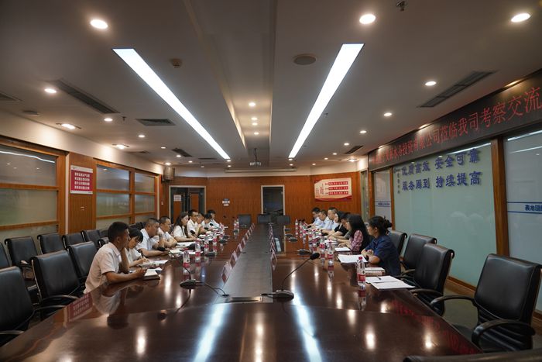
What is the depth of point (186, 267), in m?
2.96
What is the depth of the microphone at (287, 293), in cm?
259.8
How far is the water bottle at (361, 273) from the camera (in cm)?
291.3
